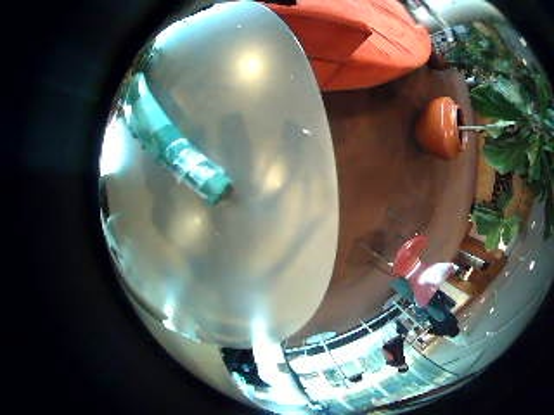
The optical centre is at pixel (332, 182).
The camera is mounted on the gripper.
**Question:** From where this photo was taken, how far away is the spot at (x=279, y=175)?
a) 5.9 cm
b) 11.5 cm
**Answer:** b

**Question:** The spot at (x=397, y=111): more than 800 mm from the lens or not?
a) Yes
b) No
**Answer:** a

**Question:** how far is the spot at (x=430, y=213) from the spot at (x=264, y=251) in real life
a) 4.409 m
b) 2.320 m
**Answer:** b

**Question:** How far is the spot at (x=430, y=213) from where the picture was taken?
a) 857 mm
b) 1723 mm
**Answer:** b

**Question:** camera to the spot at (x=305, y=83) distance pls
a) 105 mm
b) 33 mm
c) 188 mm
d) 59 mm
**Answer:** a

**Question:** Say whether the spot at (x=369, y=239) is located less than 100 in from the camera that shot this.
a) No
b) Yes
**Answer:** b

